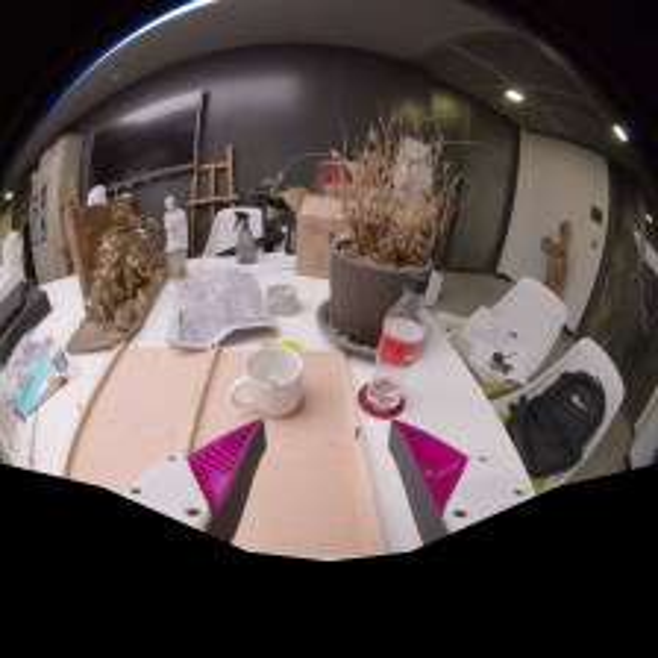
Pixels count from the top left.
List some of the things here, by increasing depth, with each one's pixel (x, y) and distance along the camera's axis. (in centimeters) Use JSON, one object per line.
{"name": "wooden board", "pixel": [312, 489], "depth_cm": 30.5}
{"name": "clear plastic bottle", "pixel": [400, 339], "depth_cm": 33.4}
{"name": "red coaster", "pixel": [365, 403], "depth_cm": 44.1}
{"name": "white mug", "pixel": [274, 374], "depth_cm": 44.3}
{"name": "gray plant pot", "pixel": [362, 295], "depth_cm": 48.7}
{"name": "small gray cup", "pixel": [283, 301], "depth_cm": 63.4}
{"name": "newspaper", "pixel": [207, 309], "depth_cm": 64.2}
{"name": "cardboard box", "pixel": [318, 221], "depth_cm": 75.2}
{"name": "clear plastic bottle", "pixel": [245, 251], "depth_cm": 89.9}
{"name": "white chair", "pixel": [530, 309], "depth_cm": 100.9}
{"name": "white chair", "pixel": [224, 233], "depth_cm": 168.4}

